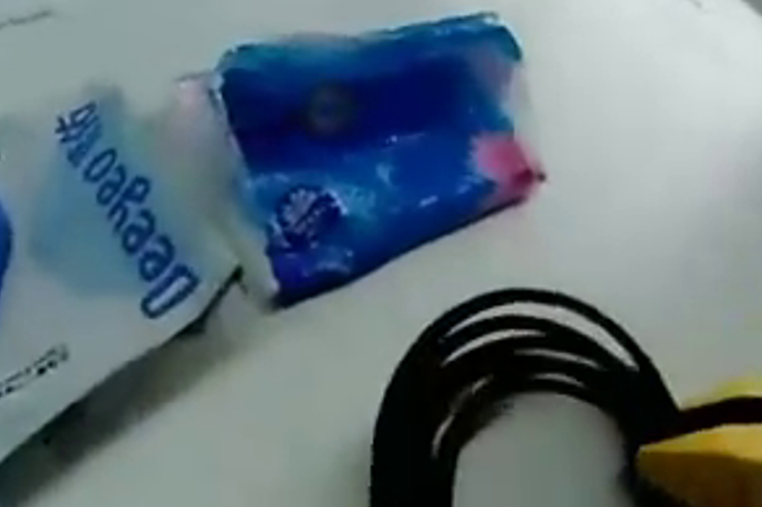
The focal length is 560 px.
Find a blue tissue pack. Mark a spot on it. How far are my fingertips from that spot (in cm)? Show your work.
Where the fingertips would meet: at (438, 481), depth ≈ 12.4 cm
Blue tissue pack: at (377, 142), depth ≈ 18.8 cm
Forward = object depth − fingertip depth = 18.8 − 12.4 = 6.4 cm
Right of the fingertips ≈ -2.2 cm
Down from the fingertips ≈ -9.4 cm
Distance = √(forward² + right² + down²) = √(6.4² + (-2.2)² + (-9.4)²) = 11.6 cm
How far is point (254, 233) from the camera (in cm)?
15.4
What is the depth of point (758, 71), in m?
0.575
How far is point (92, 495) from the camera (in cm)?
10.5
